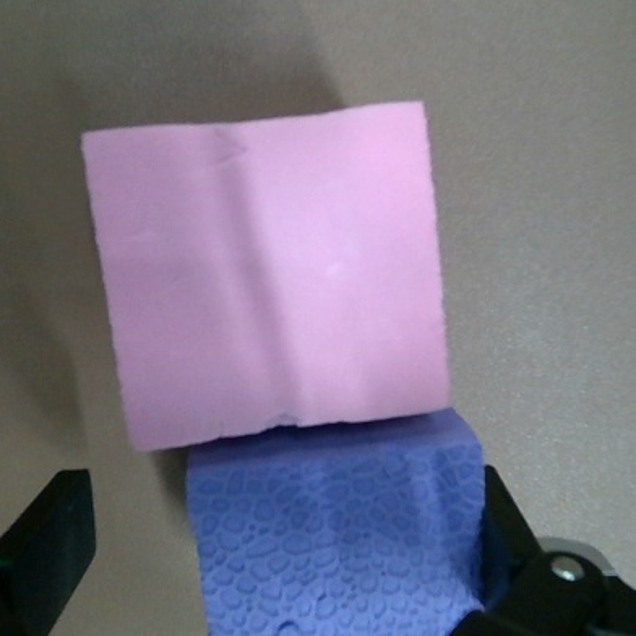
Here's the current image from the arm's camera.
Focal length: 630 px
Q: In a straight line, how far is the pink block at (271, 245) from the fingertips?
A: Around 77 mm to the pink block at (271, 245).
